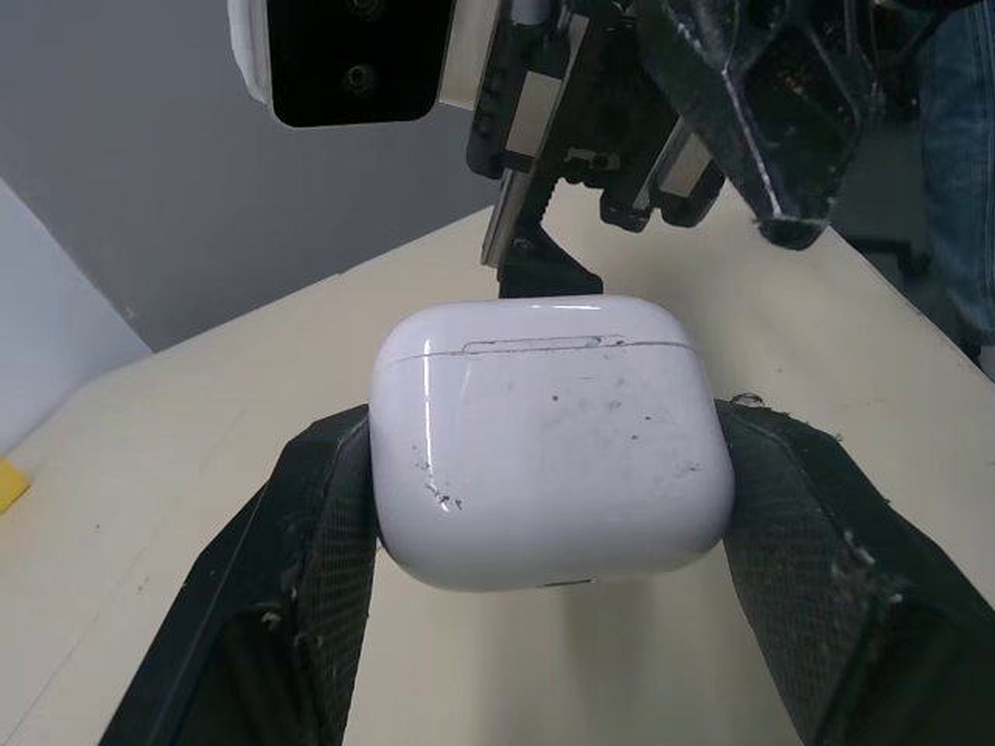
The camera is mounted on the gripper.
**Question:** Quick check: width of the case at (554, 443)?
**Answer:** 4.8 centimetres

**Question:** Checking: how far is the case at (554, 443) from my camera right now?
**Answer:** 8.1 centimetres

